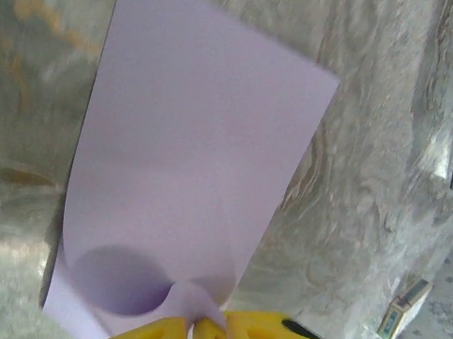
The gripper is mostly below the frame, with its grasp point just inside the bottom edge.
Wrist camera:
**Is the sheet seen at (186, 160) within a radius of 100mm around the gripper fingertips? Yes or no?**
yes

